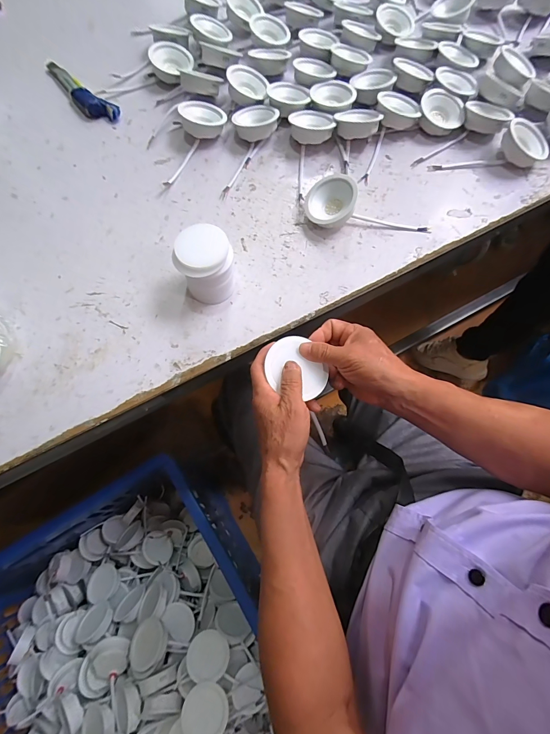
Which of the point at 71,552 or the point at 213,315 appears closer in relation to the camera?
the point at 213,315

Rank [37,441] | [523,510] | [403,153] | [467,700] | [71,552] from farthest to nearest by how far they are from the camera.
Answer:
[71,552], [403,153], [37,441], [523,510], [467,700]

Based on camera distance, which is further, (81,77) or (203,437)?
(203,437)

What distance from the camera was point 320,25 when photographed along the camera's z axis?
607 mm

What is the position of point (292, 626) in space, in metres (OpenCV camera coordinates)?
(0.014, 0.213, 0.269)

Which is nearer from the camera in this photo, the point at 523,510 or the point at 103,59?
the point at 523,510

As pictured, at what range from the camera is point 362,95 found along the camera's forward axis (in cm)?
52.9

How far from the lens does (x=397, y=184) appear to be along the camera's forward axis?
0.496 meters

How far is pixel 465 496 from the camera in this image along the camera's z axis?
35.1 cm

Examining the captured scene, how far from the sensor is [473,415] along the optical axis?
13.09 inches

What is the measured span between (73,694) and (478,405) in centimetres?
84.9

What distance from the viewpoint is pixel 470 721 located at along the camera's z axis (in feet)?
0.558

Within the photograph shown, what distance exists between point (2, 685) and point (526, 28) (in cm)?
176.9

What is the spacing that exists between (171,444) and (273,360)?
77.7 centimetres

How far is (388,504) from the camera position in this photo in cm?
40.3

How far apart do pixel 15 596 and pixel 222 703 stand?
0.733 meters

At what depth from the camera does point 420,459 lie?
0.470 m

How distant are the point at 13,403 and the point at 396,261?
0.509 metres

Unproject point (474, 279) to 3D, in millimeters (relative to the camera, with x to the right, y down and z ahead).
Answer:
(812, -356, 1337)

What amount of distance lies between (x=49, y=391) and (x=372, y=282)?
419 mm

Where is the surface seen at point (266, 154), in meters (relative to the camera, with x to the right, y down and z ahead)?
(-0.013, -0.335, 0.516)

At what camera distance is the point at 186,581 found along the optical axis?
725 millimetres

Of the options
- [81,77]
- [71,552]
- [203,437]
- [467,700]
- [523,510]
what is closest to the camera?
[467,700]
